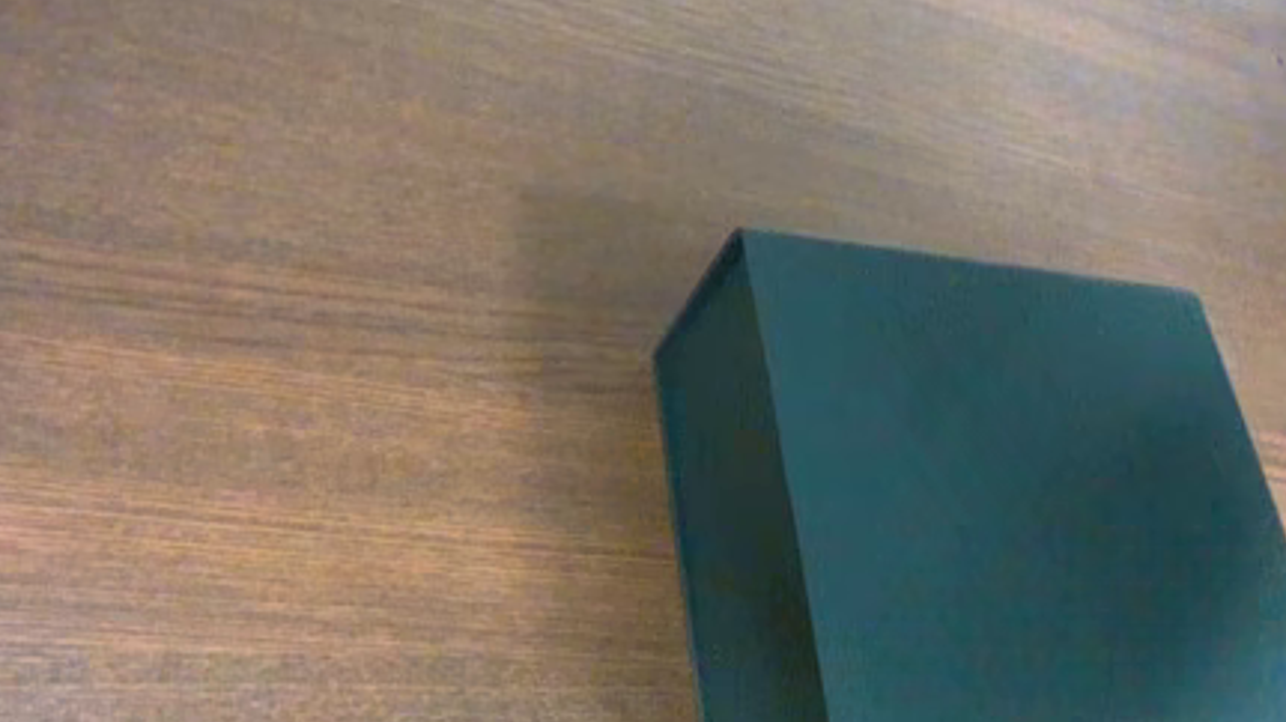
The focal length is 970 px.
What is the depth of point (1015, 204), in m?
0.50
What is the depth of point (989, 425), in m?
0.31
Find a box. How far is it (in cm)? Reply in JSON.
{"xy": [1001, 613], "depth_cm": 28.3}
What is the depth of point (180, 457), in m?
0.29
